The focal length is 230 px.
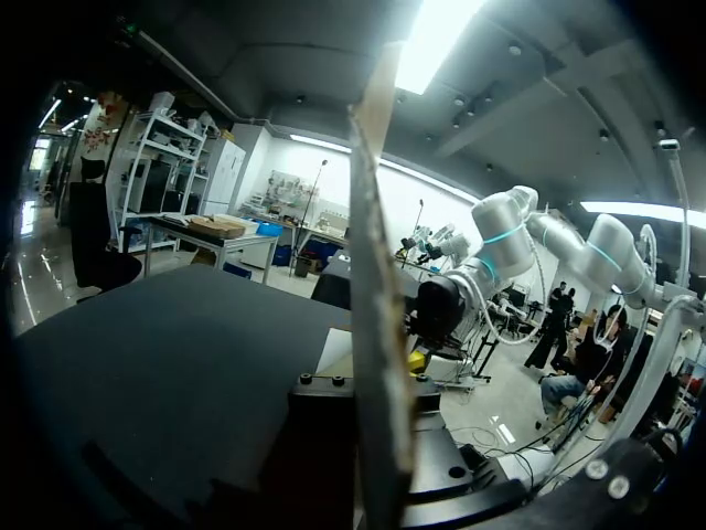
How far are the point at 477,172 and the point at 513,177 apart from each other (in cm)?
85.6

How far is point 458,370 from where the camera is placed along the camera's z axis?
63.21 inches

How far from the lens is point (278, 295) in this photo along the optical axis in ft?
2.170

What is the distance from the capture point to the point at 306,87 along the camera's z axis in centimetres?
301.6

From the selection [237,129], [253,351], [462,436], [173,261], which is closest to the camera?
[253,351]

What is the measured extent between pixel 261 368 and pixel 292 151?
5.029m

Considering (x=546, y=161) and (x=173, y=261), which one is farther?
(x=546, y=161)

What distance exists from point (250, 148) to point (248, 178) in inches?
23.76

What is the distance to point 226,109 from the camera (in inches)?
110.62

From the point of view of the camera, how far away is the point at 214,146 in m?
2.689

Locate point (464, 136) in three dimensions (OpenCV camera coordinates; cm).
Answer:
(153.1, -205.6, 280.9)

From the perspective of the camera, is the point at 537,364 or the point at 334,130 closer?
the point at 537,364

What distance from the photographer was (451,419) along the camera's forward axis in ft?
4.378

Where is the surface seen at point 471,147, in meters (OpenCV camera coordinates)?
(2.068, -2.396, 3.609)

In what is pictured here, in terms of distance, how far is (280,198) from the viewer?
441.8 centimetres

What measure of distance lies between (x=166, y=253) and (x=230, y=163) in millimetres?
1838

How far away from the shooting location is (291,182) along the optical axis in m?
4.418

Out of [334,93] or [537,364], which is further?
[334,93]

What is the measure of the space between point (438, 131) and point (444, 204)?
1751 millimetres

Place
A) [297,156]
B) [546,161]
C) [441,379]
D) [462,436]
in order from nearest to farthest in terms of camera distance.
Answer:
[462,436] < [441,379] < [546,161] < [297,156]

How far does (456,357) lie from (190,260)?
10.992 feet

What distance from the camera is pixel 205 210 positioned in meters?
2.948

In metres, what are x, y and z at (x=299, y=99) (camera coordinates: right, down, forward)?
(-1.215, -3.306, 3.402)
